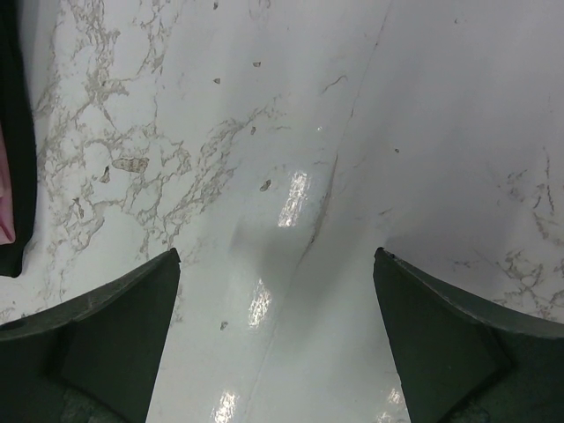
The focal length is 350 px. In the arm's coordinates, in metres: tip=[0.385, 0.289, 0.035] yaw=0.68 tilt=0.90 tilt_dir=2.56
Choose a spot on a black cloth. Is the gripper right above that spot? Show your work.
Black cloth: pixel (16, 121)
Going straight down, the gripper lands at: (290, 254)
Gap right in the picture ≈ -0.185 m
Gap up in the picture ≈ 0.080 m
Picture right, in the arm's axes = (cos(yaw), sin(yaw)) = (cos(0.68), sin(0.68)) = (0.778, 0.629)
Picture up, in the arm's axes = (-sin(yaw), cos(yaw)) = (-0.629, 0.778)
Move = gap right × picture right + gap up × picture up = -0.185 × (0.778, 0.629) + 0.080 × (-0.629, 0.778) = (-0.194, -0.054) m
Target = tip + move = (0.385, 0.289) + (-0.194, -0.054) = (0.191, 0.235) m
Length of the move = √((-0.194)² + (-0.054)²) = 0.201 m
Lined up (within 0.02 m)? 0.201 ≥ 0.02, so no
